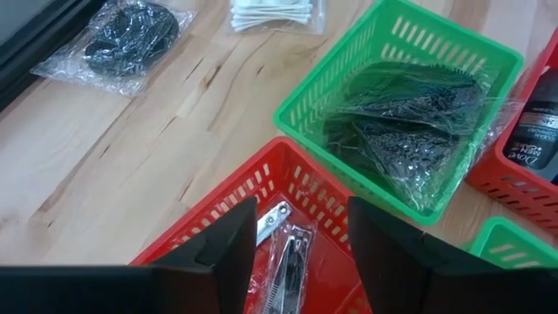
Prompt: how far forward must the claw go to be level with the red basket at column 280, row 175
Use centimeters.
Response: About 8.3 cm along the axis.

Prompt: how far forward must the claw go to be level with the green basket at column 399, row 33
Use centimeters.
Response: About 16.2 cm along the axis.

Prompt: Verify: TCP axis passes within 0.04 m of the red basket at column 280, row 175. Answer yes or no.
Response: Yes.

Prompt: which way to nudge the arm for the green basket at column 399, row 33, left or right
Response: That's right.

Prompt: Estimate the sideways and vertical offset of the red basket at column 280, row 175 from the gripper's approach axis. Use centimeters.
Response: In the gripper frame, pointing the fingers straight at the red basket at column 280, row 175 calls for a shift of 1.1 cm left and 2.1 cm down.

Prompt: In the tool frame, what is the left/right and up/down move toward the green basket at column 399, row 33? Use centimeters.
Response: The gripper should go 8.9 cm right and 7.5 cm up.

